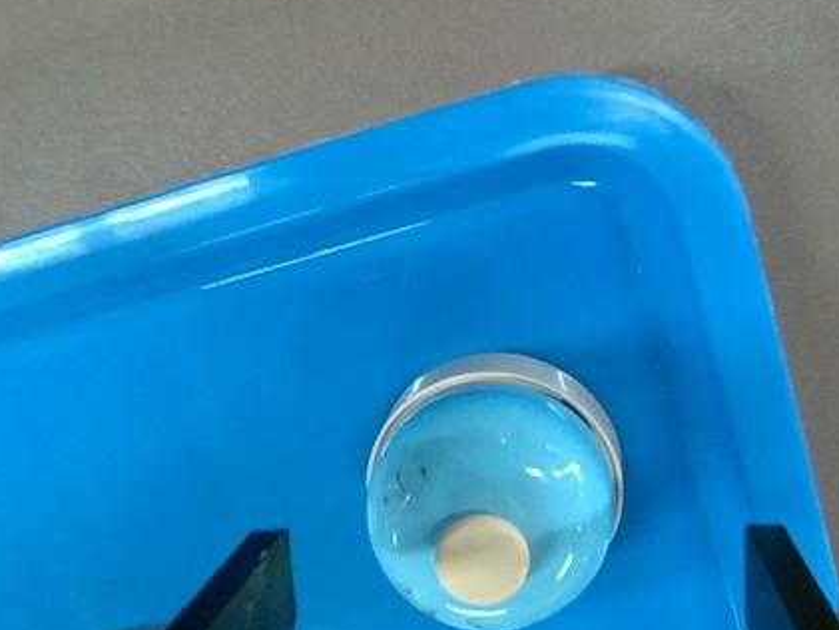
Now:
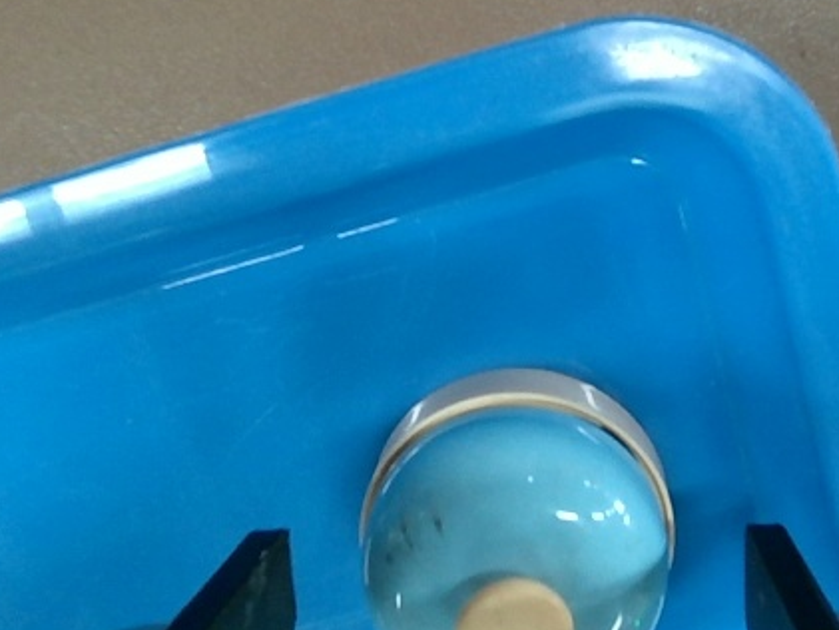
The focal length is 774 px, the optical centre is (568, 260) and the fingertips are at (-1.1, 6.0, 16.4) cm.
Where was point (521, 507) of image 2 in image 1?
[490, 460]
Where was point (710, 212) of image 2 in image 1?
[650, 226]
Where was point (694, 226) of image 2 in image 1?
[634, 236]
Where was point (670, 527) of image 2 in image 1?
[621, 486]
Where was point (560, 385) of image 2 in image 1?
[528, 366]
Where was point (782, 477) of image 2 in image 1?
[711, 443]
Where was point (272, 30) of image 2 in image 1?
[295, 79]
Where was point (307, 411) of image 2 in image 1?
[325, 387]
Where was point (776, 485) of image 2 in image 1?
[708, 451]
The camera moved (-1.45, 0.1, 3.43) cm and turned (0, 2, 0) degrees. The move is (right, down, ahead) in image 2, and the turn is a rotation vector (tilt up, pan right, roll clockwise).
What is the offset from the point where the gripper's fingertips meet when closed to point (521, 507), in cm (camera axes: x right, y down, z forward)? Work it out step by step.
Same point in image 1: (490, 460)
Lens distortion: small
Corrected for the turn = (490, 460) rotated by (0, -2, 0) degrees = (463, 461)
Shift in x = 463 - 521 = -58 px
Pixels from centre = 463 - 568 = -105 px
Depth = (focal length × move right - pixels from centre × move ahead) / shift = (774 × (-1.45) - (-105) × 3.43) / (-58) = (-1122.3 - (-360.15)) / (-58) = -762.15 / (-58) = 13.1 cm
Right of the camera = (x - centre x) × depth / focal length = (521 - 568) × 13.1 / 774 = -0.8 cm
Down from the camera = (y - centre y) × depth / focal length = (507 - 260) × 13.1 / 774 = 4.2 cm
Offset = (right, down, depth) - fingertips = (-0.8, 4.2, 13.1) - (-1.1, 6.0, 16.4) = (0.3, -1.8, -3.3) cm
Is that point where the fingertips would close? no
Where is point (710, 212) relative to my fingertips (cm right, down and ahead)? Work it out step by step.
Same point in image 1: (650, 226)
Lens distortion: small
Corrected for the turn = (650, 226) rotated by (0, -2, 0) degrees = (623, 226)
Shift in x = 623 - 710 = -87 px
Pixels from centre = 623 - 568 = 55 px
Depth = (focal length × move right - pixels from centre × move ahead) / shift = (774 × (-1.45) - 55 × 3.43) / (-87) = (-1122.3 - 188.65) / (-87) = -1310.95 / (-87) = 15.1 cm
Right of the camera = (x - centre x) × depth / focal length = (710 - 568) × 15.1 / 774 = 2.8 cm
Down from the camera = (y - centre y) × depth / focal length = (212 - 260) × 15.1 / 774 = -0.9 cm
Offset = (right, down, depth) - fingertips = (2.8, -0.9, 15.1) - (-1.1, 6.0, 16.4) = (3.9, -6.9, -1.3) cm
Is that point where the fingertips would close? no
